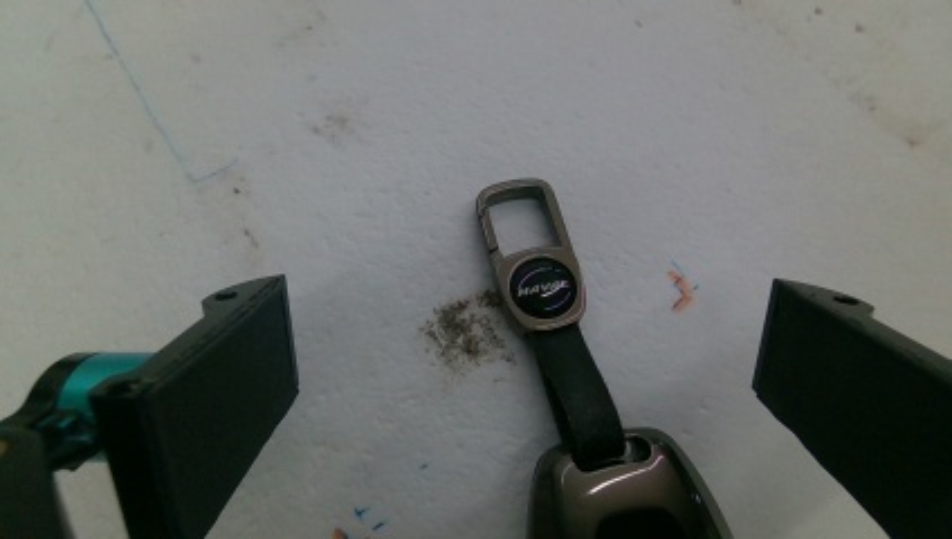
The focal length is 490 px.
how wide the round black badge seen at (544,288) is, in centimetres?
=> 1.6 cm
